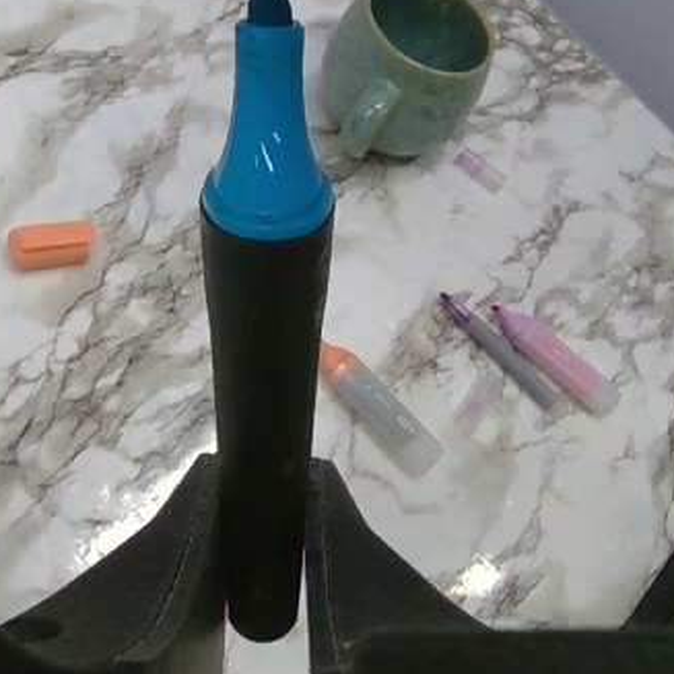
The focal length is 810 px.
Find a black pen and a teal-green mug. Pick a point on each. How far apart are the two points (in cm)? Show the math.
Black pen: pixel (264, 411), depth: about 11.0 cm
Teal-green mug: pixel (405, 64), depth: about 48.5 cm
Offset across the image: about 20.4 cm
Depth offset = 48.5 - 11.0 = 37.5 cm
Straight-line distance = sqrt(offset across the image^2 + depth offset^2) = sqrt(20.4^2 + 37.5^2) = 42.7 cm
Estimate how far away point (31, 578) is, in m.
0.377
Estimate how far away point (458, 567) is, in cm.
45.2
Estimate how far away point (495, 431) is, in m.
0.498
